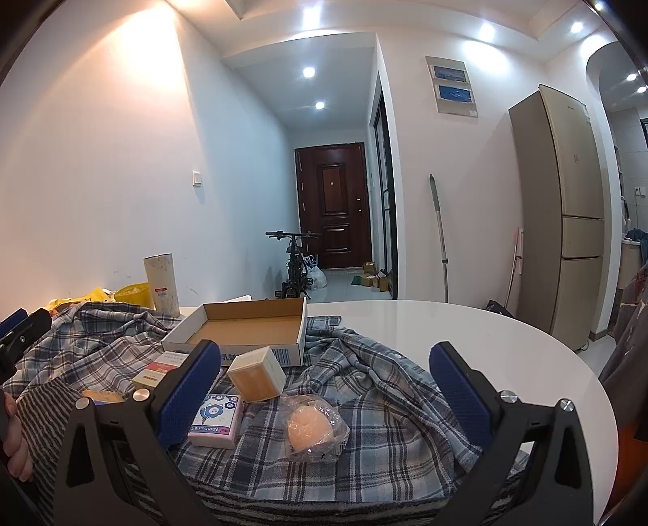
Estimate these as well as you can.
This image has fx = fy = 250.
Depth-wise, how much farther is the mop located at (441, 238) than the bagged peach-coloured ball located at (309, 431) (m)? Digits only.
1.24
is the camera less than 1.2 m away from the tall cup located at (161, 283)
Yes
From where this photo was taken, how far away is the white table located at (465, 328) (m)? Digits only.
0.41
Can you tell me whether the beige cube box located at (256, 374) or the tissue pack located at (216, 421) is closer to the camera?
tissue pack
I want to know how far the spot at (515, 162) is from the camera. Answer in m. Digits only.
1.25
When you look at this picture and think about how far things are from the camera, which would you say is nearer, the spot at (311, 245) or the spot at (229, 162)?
spot at (229, 162)
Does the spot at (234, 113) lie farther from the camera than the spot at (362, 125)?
No
